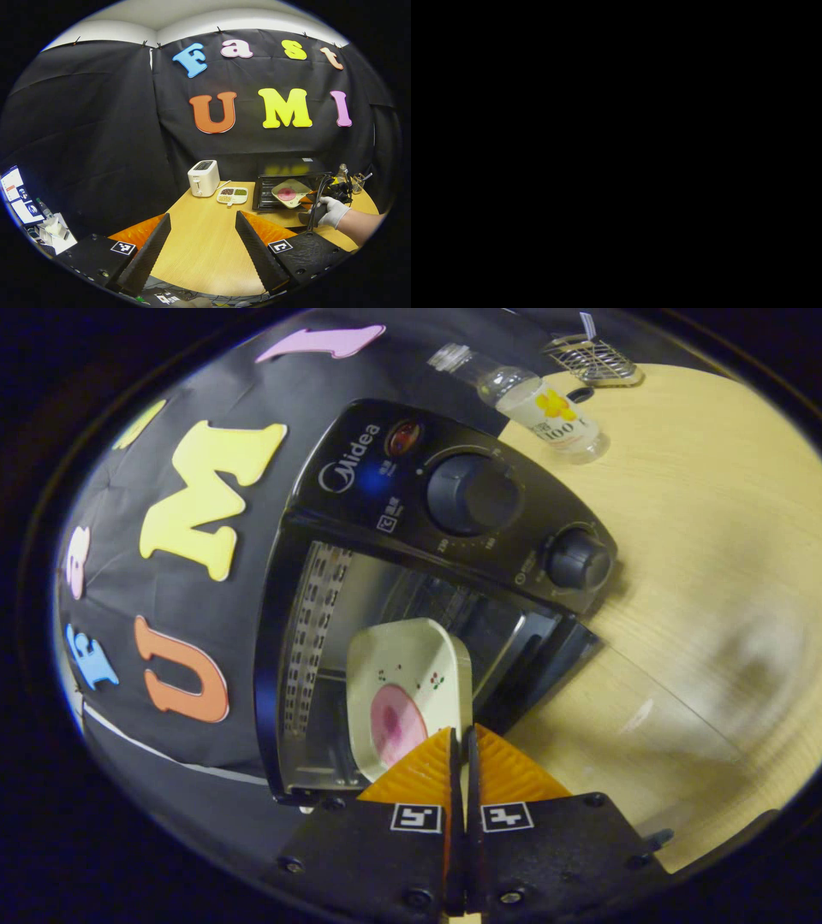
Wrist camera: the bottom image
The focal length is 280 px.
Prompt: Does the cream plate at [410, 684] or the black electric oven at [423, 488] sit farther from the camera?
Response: The cream plate

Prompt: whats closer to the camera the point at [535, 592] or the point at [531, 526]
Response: The point at [531, 526]

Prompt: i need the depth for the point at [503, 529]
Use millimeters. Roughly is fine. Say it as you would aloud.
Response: Ninety-nine millimetres

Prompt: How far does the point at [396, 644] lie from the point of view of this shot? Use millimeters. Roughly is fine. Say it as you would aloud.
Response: Two hundred three millimetres

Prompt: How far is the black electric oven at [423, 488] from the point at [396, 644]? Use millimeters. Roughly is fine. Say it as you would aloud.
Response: One hundred thirty-seven millimetres

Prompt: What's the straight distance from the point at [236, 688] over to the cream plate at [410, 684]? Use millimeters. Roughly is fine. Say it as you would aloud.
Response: Six hundred nineteen millimetres

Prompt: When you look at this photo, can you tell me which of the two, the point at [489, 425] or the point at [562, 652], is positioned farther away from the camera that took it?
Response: The point at [489, 425]

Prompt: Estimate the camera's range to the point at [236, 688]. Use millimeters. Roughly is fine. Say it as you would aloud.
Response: Five hundred seventy-seven millimetres

